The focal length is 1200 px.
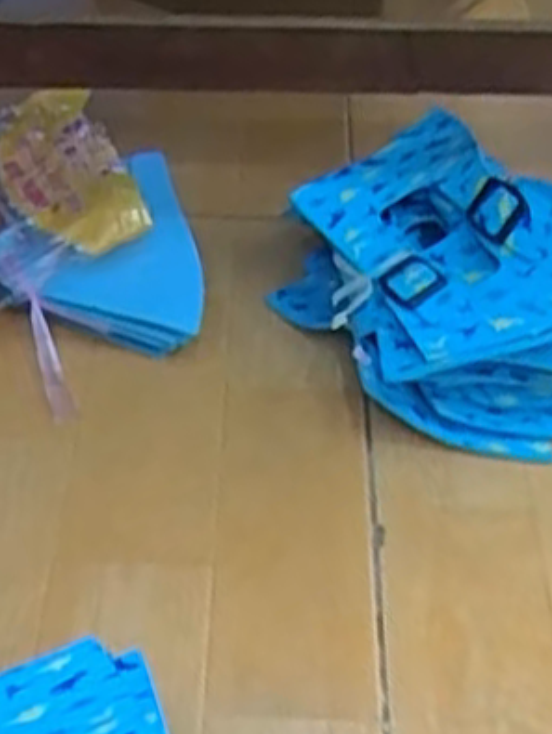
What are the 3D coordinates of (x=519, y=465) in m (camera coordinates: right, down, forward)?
(0.130, 0.052, 0.648)

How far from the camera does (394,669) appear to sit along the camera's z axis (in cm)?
56.1

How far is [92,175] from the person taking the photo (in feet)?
2.403

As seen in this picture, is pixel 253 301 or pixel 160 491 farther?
pixel 253 301

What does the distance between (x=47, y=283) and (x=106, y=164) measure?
0.322 feet

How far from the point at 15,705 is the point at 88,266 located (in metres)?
0.289

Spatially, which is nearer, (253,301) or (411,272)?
(411,272)

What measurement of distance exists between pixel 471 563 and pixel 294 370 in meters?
0.155

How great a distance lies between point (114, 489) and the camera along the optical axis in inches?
24.36

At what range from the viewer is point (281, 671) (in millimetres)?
562

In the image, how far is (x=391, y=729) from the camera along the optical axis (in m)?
0.543

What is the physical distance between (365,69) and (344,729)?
0.329 metres

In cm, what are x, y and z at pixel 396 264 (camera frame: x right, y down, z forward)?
(6.6, -5.6, 65.1)

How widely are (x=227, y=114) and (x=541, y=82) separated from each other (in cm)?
31.1

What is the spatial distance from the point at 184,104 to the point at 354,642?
0.446 meters

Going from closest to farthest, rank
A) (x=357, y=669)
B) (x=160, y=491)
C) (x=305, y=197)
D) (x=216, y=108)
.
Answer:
1. (x=357, y=669)
2. (x=160, y=491)
3. (x=305, y=197)
4. (x=216, y=108)

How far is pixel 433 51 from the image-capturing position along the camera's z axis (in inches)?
24.40

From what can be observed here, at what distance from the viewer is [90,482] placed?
62.5cm

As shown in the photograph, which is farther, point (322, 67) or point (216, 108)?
point (216, 108)

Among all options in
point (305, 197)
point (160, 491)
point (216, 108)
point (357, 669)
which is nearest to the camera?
point (357, 669)

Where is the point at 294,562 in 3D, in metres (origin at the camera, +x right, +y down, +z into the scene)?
(0.009, 0.095, 0.598)

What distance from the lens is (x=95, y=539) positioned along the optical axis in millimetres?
600

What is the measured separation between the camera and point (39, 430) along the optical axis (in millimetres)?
657
